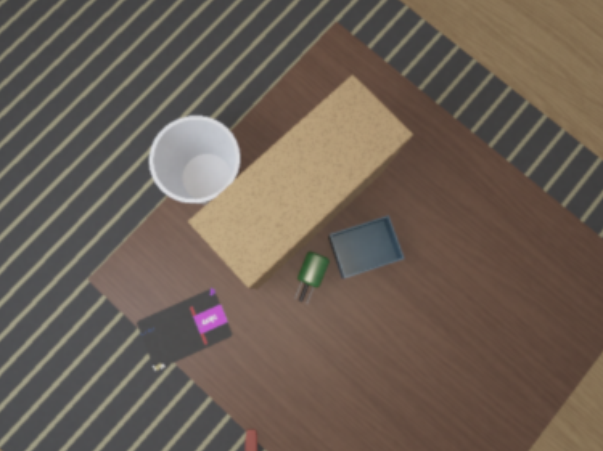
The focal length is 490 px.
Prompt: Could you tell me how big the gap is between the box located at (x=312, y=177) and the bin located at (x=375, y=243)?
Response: 0.010m

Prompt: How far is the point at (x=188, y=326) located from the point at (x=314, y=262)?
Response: 0.146m

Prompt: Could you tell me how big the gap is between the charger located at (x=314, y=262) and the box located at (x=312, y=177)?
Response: 0.008m

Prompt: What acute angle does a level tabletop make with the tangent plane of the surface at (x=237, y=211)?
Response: 0°

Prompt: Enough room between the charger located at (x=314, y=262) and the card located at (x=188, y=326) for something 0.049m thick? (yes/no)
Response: Yes

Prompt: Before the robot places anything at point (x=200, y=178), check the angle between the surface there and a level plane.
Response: 0°

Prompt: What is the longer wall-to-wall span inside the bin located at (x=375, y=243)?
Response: 0.061m

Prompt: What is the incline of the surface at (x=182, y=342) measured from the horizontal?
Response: 0°

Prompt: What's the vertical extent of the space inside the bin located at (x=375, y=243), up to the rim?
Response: 0.022m

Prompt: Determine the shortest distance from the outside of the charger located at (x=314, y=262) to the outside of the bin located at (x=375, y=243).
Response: 0.009m

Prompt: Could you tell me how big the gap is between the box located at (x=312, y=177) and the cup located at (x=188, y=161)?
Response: 0.012m

